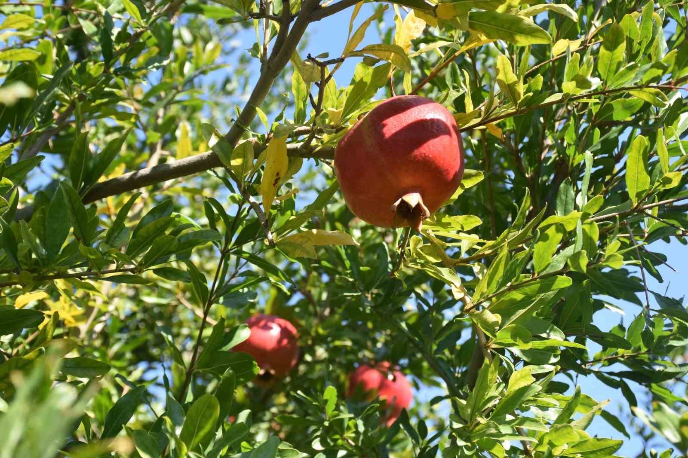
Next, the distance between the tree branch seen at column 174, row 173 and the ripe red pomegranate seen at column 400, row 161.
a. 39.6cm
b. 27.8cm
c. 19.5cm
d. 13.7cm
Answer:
c
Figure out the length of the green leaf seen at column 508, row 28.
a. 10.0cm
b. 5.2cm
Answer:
b
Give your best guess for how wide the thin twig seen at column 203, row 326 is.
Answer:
0.3cm
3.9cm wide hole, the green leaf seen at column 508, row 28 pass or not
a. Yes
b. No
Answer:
a
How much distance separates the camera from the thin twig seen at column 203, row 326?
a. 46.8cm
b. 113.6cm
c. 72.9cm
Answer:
c
